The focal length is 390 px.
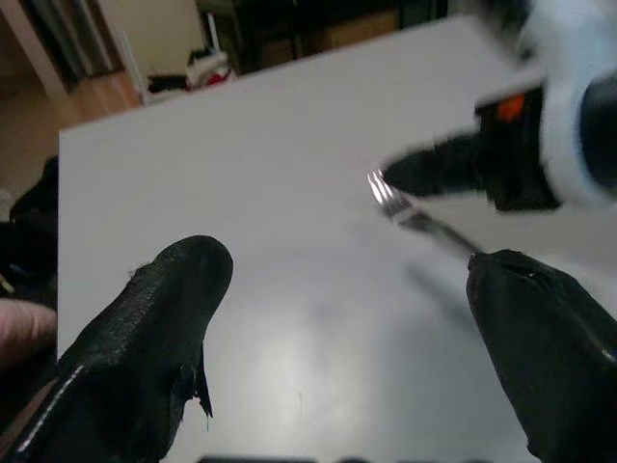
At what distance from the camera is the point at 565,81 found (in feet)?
0.462

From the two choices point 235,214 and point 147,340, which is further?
point 235,214

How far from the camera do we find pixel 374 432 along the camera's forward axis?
0.180 m

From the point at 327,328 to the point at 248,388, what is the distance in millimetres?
56

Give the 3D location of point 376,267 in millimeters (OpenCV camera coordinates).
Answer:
(43, 25, 267)

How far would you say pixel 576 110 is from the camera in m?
0.139

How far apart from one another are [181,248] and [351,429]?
14.0 cm

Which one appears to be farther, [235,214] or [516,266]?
[235,214]

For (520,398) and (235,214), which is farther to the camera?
(235,214)

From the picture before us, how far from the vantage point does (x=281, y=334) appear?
0.233 m

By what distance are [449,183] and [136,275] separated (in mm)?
181

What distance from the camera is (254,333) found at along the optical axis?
23.6cm

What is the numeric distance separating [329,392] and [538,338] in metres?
0.146

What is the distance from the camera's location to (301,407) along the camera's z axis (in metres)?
0.195

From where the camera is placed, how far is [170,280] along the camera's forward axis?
0.073 meters

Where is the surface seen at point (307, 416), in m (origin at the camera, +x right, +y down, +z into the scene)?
(-0.003, 0.091, 0.191)

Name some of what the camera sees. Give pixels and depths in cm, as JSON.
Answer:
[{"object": "fork", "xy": [415, 217], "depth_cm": 30.0}]

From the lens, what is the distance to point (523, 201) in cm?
17.5
